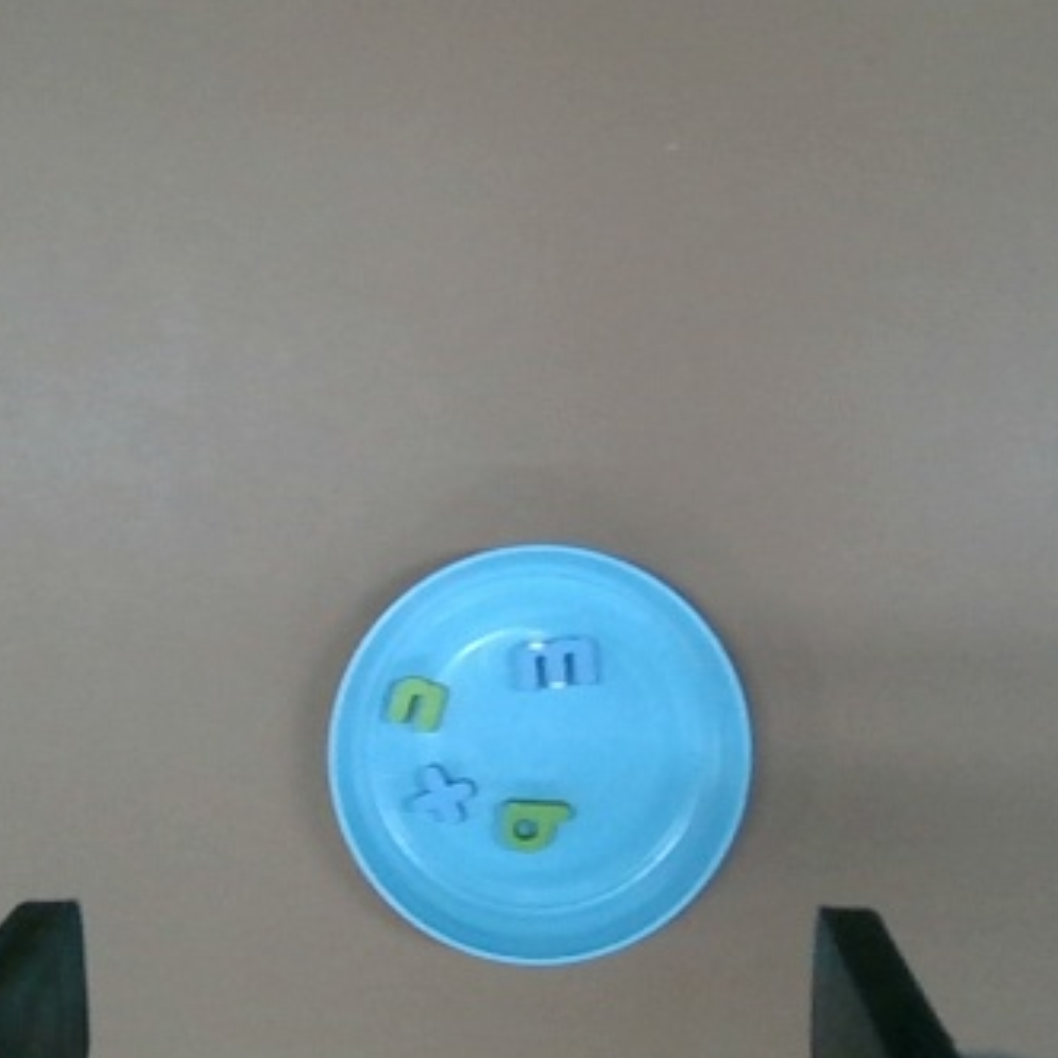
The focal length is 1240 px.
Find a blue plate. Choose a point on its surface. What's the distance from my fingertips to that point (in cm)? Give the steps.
Where the fingertips would meet: pixel (449, 977), depth ≈ 16.4 cm
Blue plate: pixel (540, 718), depth ≈ 60.6 cm
Forward = object depth − fingertip depth = 60.6 − 16.4 = 44.2 cm
Right of the fingertips ≈ 1.7 cm
Down from the fingertips ≈ 3.9 cm
Distance = √(forward² + right² + down²) = √(44.2² + 1.7² + 3.9²) = 44.4 cm
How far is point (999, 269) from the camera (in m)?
0.624
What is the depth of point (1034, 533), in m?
0.622
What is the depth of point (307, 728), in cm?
60.7
